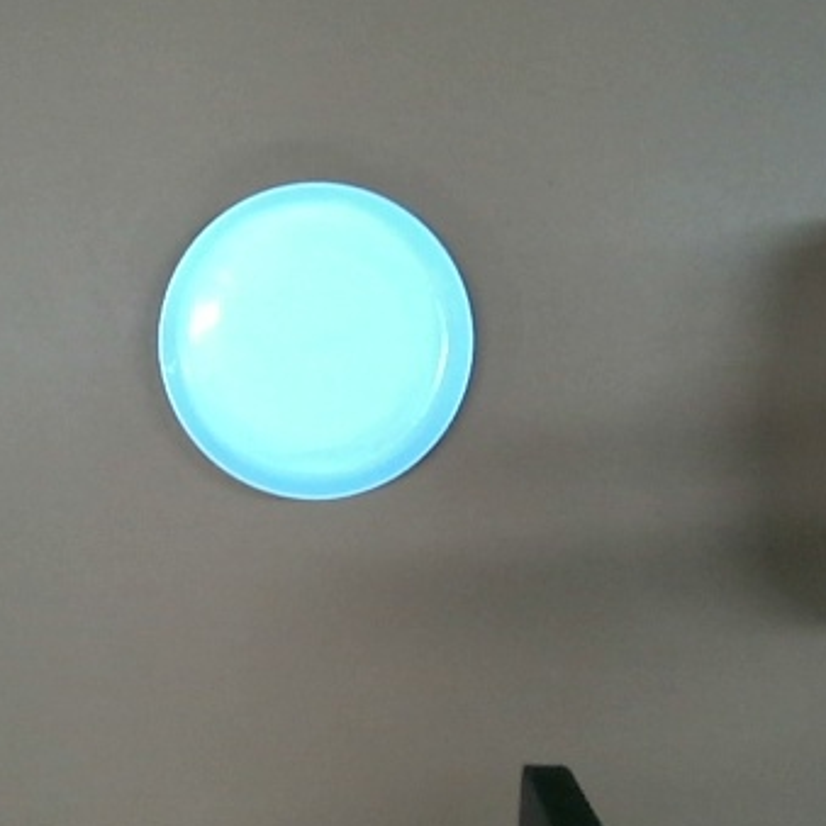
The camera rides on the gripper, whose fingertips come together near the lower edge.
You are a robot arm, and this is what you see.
My fingers vs the light blue plate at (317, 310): how far apart, left to right, in inches?
Answer: 0.8 inches to the right.
